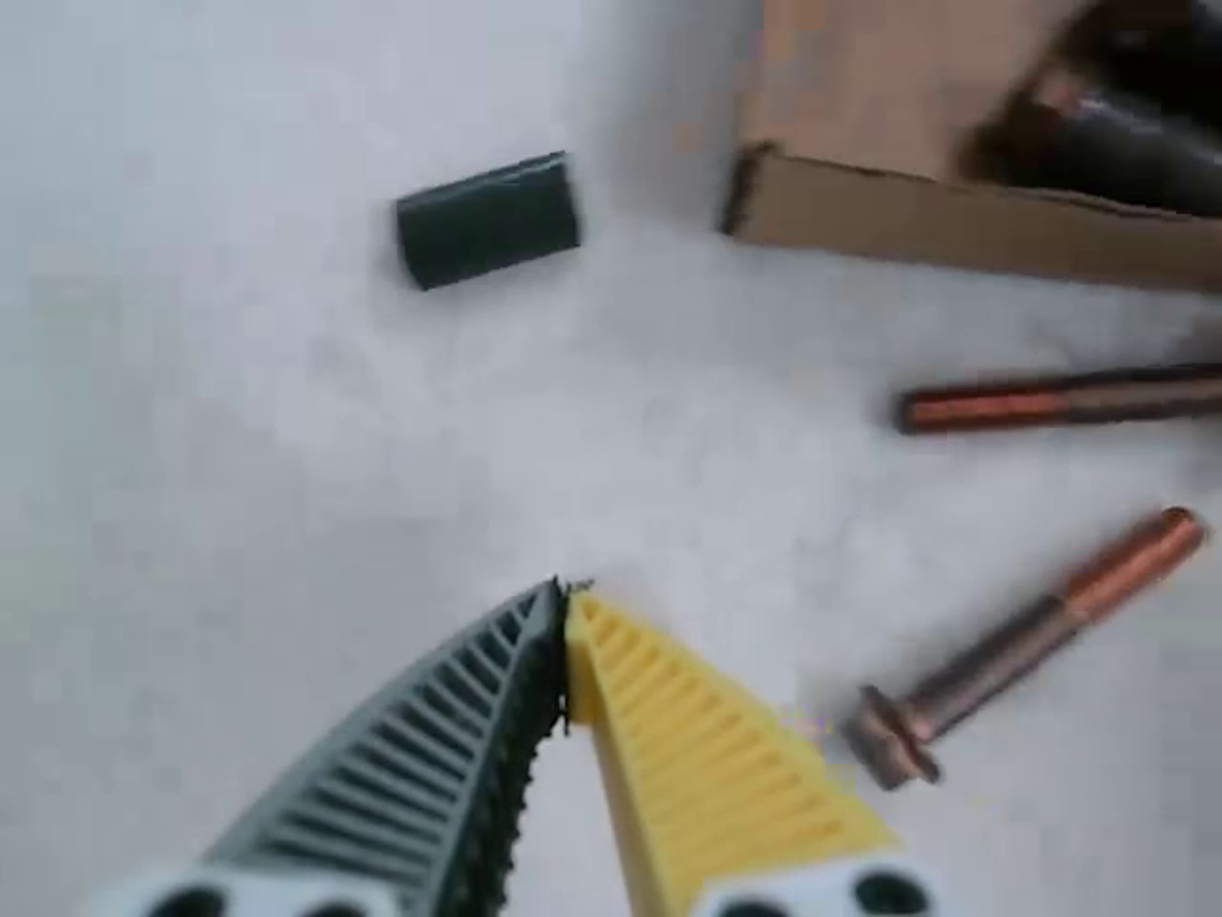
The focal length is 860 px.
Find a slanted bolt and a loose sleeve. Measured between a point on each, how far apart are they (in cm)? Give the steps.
Slanted bolt: pixel (1030, 642), depth ≈ 15.3 cm
Loose sleeve: pixel (487, 222), depth ≈ 15.5 cm
Difference in the image plane ≈ 12.2 cm
Depth difference = 15.5 - 15.3 = 0.2 cm
Total distance = sqrt(difference in the image plane^2 + depth difference^2) = sqrt(12.2^2 + 0.2^2) = 12.2 cm
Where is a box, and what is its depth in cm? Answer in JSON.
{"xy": [917, 207], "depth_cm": 14.3}
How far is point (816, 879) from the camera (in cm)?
7.6
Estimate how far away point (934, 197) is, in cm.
14.0
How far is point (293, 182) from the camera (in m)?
0.18
